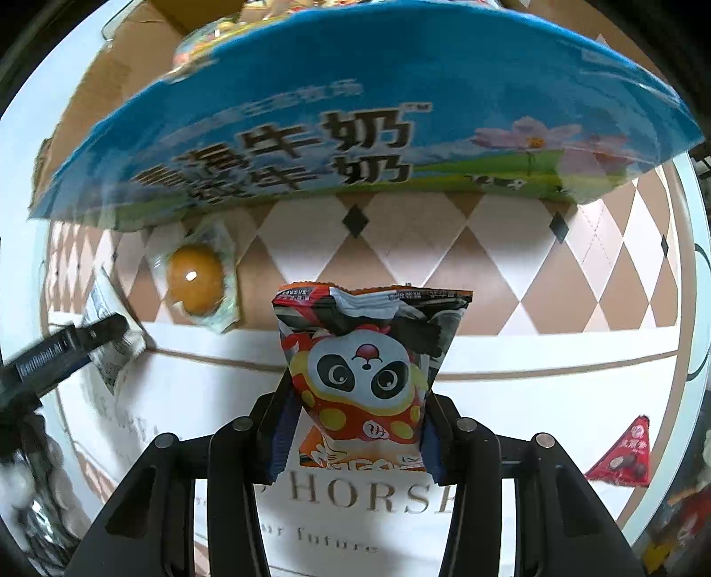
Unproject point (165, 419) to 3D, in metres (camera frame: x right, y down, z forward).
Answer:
(-0.162, 0.102, 0.178)

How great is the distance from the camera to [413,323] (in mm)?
82

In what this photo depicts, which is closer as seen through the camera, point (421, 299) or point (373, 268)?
point (421, 299)

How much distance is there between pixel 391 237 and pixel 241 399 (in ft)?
0.462

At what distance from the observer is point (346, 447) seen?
9.4 centimetres

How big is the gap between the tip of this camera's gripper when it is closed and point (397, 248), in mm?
72

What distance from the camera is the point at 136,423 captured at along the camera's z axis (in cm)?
18.4

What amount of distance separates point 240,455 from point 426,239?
13.3 cm

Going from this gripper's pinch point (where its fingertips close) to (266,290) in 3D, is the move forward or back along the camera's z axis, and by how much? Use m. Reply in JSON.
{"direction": "forward", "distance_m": 0.032}

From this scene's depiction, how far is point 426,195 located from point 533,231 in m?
0.068

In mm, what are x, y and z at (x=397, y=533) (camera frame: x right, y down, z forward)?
(31, 169, 144)

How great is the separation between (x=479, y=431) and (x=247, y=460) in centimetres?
6.9

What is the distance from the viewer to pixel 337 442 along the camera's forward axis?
0.094 metres

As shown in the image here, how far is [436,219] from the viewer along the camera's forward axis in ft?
0.469

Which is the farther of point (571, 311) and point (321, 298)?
point (571, 311)

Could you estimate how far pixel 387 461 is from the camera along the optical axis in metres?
0.095

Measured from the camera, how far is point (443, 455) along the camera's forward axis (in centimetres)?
6.7

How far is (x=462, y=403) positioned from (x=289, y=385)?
0.102m

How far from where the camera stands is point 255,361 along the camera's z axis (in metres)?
0.163

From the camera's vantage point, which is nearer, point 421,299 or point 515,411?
point 421,299

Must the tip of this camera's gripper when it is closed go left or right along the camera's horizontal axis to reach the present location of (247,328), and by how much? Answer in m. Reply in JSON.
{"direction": "left", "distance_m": 0.069}

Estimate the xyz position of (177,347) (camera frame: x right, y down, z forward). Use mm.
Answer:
(-135, 35, 176)

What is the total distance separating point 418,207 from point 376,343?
0.095 m

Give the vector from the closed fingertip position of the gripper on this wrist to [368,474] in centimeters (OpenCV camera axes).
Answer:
(0.8, 7.5, 2.0)

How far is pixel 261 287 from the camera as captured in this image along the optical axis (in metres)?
0.161
